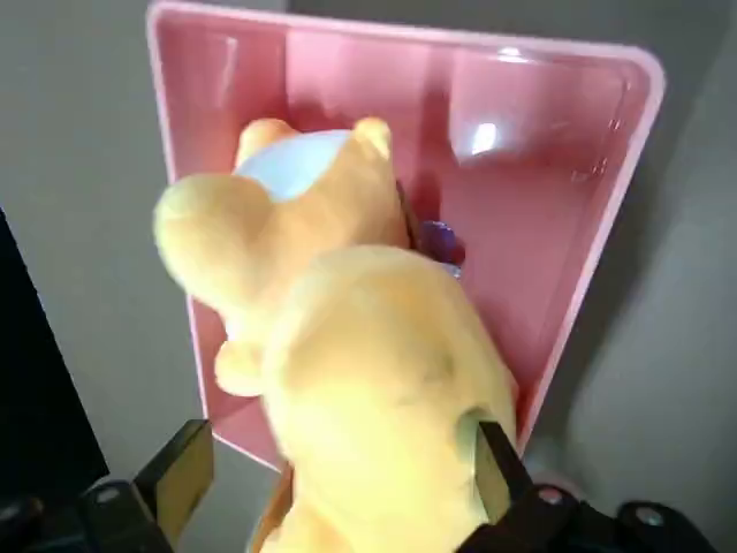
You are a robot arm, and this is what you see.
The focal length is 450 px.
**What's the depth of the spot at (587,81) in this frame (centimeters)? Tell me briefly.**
I'd say 23.7 cm.

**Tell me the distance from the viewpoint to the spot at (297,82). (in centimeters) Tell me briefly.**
I'd say 31.6 cm.

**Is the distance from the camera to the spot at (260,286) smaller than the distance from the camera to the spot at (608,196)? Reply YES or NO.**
NO

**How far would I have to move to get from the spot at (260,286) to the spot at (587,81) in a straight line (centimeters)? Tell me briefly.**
They're about 20.2 cm apart.

